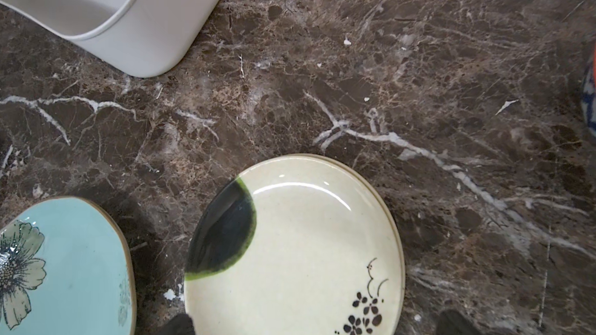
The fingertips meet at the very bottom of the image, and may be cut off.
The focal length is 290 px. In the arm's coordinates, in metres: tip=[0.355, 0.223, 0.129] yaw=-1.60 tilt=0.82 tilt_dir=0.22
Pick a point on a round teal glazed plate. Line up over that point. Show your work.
Round teal glazed plate: at (43, 323)
Going straight down, the gripper lands at: (354, 295)
Gap right in the image ≈ -0.275 m
Gap up in the image ≈ -0.026 m
Image right, in the arm's axes = (cos(yaw), sin(yaw)) = (cos(-1.60), sin(-1.60)) = (-0.029, -1.000)
Image up, in the arm's axes = (-sin(yaw), cos(yaw)) = (1.000, -0.029)
Move = gap right · image right + gap up · image up = -0.275 · (-0.029, -1.000) + (-0.026) · (1.000, -0.029) = (-0.018, 0.276) m
Target = tip + move = (0.355, 0.223) + (-0.018, 0.276) = (0.337, 0.499) m
Length of the move = √((-0.018)² + 0.276²) = 0.277 m
Already lined up (within 0.02 m)? 0.277 ≥ 0.02, so no
